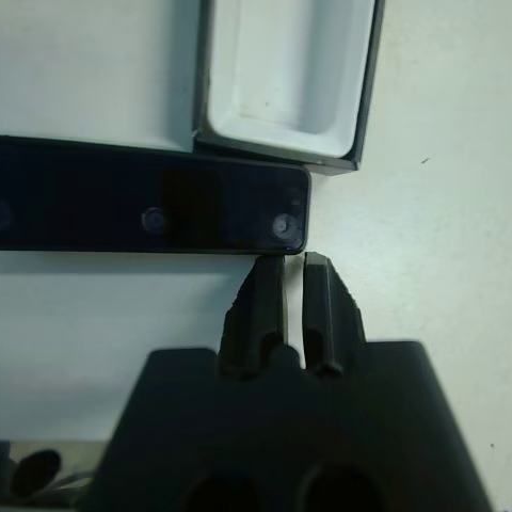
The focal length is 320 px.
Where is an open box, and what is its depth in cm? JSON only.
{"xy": [285, 75], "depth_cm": 9.4}
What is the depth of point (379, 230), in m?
0.117
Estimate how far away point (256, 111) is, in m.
0.094
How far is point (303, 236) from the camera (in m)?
0.095
